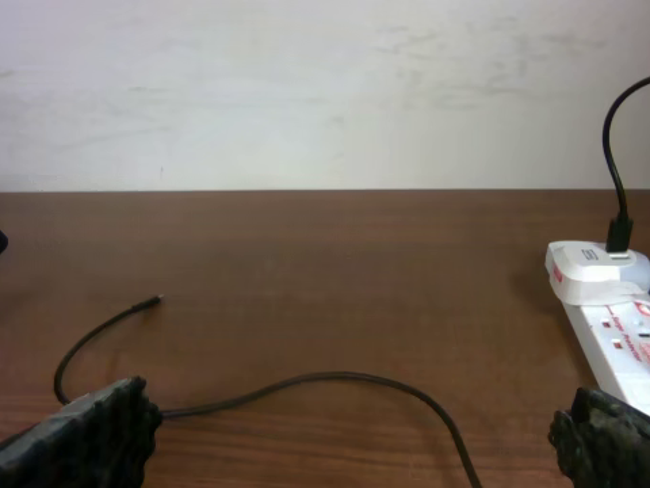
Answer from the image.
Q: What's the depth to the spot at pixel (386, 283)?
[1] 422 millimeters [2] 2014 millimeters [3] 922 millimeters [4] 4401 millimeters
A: [1]
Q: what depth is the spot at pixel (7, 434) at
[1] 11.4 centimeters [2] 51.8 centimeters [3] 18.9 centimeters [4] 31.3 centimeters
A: [4]
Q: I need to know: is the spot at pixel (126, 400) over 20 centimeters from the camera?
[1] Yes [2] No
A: [2]
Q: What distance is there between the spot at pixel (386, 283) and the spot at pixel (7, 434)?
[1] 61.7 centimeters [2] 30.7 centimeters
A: [2]
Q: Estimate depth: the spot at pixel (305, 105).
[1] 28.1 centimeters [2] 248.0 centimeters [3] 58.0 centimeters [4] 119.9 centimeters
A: [3]
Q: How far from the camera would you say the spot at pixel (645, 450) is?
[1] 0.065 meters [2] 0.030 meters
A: [1]
